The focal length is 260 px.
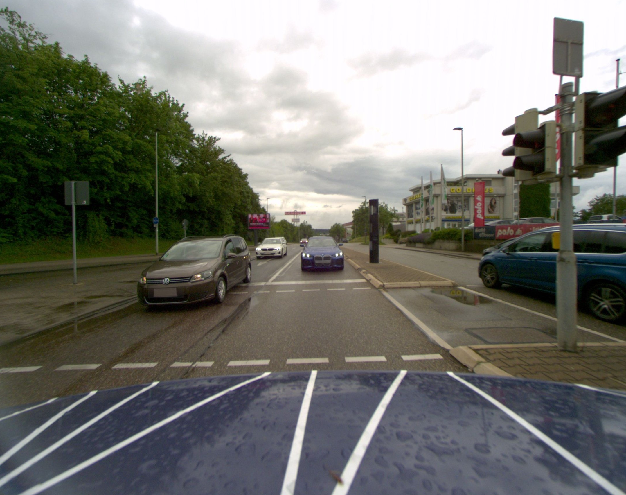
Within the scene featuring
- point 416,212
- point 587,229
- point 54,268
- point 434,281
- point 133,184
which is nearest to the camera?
point 434,281

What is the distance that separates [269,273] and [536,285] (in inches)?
361

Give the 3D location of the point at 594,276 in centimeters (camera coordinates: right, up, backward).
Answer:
(475, -48, -445)

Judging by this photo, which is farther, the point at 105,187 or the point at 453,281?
the point at 105,187

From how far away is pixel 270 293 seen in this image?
7785 millimetres

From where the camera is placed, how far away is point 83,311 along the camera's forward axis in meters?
6.14

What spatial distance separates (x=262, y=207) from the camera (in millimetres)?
60832

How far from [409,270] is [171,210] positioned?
31.8 meters

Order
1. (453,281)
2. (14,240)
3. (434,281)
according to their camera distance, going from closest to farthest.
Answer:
(434,281) < (453,281) < (14,240)

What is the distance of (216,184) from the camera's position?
106ft

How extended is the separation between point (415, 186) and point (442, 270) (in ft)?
176

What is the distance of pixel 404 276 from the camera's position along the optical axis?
9.11m

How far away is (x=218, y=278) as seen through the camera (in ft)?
19.9

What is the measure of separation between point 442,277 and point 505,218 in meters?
51.1

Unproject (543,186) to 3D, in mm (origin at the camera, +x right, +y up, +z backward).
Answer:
(2613, 683, -2946)

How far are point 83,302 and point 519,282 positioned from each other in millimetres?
10738

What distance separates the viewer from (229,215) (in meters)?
41.0

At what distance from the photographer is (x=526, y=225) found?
15911mm

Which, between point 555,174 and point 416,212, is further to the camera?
point 416,212

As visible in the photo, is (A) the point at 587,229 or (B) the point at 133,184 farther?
(B) the point at 133,184

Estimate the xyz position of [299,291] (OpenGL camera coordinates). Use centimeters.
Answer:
(-41, -129, -788)

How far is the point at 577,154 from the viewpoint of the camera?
2.70 meters

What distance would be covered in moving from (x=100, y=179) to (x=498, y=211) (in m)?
59.0
